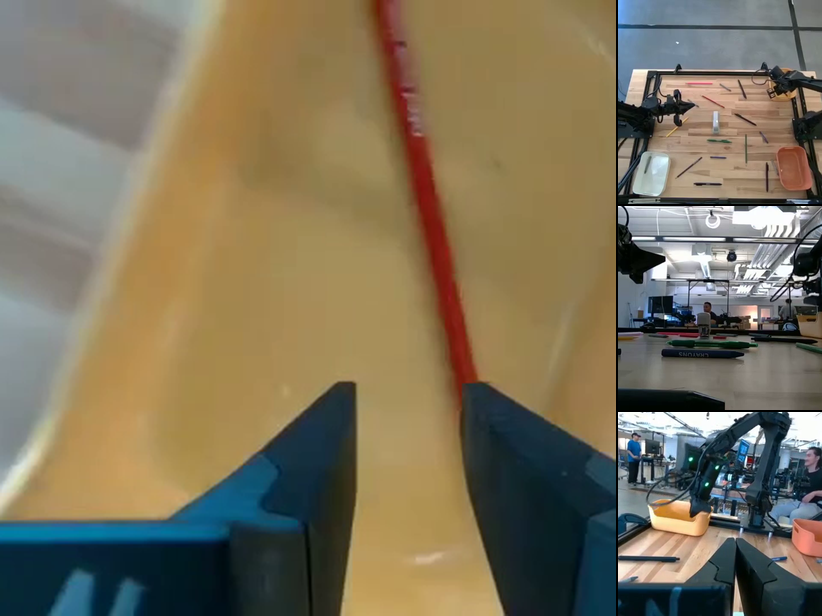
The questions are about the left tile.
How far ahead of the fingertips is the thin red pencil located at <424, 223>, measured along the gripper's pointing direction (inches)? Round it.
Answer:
~3 in
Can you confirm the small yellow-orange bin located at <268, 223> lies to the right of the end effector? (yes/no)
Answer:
No
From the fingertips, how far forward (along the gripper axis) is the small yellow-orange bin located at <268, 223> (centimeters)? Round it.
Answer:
~6 cm
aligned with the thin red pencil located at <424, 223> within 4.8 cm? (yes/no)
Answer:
Yes
